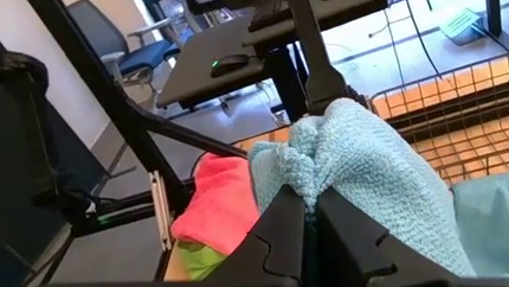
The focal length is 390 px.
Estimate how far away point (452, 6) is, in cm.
309.7
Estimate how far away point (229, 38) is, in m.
1.43
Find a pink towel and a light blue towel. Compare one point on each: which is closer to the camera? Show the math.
Pink towel: at (217, 219), depth ≈ 63.0 cm
Light blue towel: at (485, 236), depth ≈ 44.0 cm
Depths: 44.0 < 63.0
Answer: light blue towel
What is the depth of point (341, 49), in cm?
325.5
